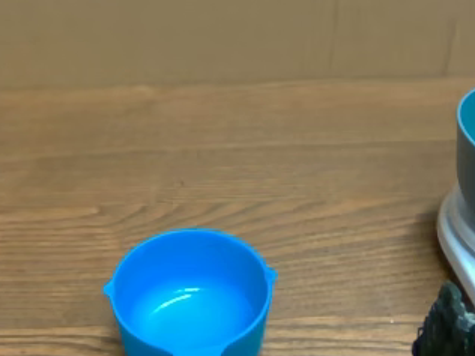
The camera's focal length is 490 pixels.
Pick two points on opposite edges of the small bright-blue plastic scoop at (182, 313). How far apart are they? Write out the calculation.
Physical span ≈ 8.6 cm
Opposite edges: (113, 279), (257, 351)
Span in the image = √((257 - 113)² + (351 - 279)²) = 161 px
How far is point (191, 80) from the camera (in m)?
0.613
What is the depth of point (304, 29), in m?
0.582
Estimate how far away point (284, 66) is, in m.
0.605
